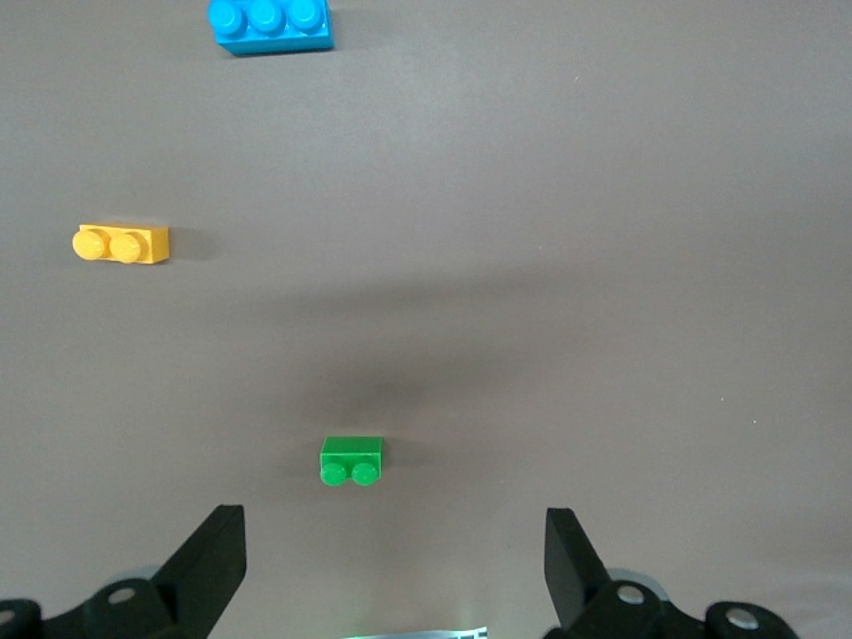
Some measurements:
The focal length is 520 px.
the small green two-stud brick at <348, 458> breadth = 43 mm.
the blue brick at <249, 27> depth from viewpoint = 423 mm.
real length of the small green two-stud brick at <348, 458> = 64 mm.
